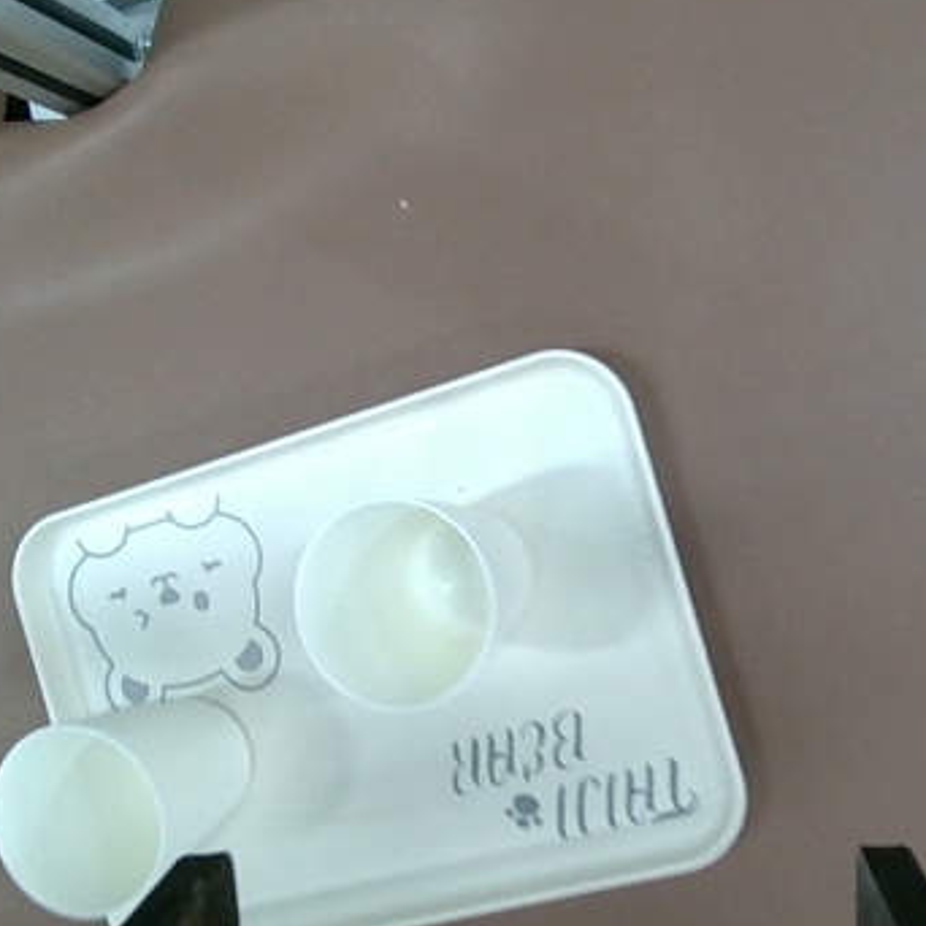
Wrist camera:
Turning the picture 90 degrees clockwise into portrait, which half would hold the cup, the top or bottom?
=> Top
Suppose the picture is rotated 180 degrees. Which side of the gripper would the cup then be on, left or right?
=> Right
